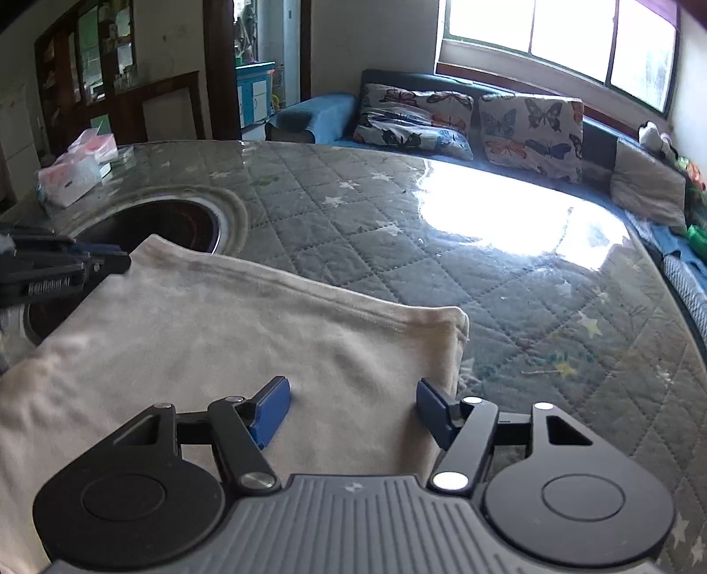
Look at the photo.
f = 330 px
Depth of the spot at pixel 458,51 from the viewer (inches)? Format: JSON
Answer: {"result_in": 68.8}
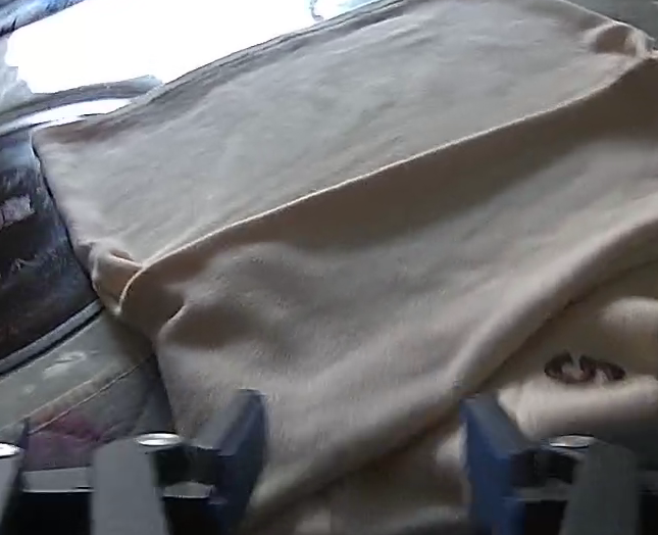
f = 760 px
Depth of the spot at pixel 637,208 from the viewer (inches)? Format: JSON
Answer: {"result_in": 8.9}
